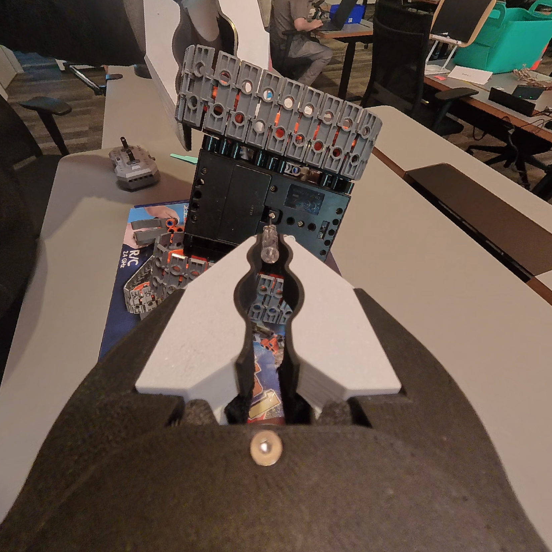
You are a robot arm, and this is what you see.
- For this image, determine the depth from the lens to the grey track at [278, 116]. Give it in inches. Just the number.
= 5.7
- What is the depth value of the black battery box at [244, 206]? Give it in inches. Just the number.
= 6.6
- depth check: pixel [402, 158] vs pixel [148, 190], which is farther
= pixel [402, 158]
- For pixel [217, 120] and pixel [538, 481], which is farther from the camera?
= pixel [538, 481]
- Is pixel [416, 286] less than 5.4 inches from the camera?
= no
